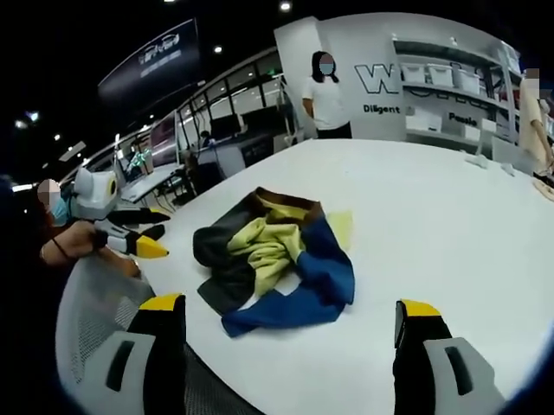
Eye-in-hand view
Operator: Please give distance of point 338,284 from point 348,84. In m, please. Answer in JSON.
Robot: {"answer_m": 2.82}
Operator: How far is point 158,247 from me, looking through this camera? In m, please. Answer in JSON.
Robot: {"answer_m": 0.21}
Operator: Work out how far point 396,176 is from the camera's viewpoint. In m, please. Answer in JSON.
Robot: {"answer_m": 0.48}
Operator: Roughly how far is point 158,247 from point 300,72 in the actual scene? In m, please. Answer in JSON.
Robot: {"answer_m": 2.72}
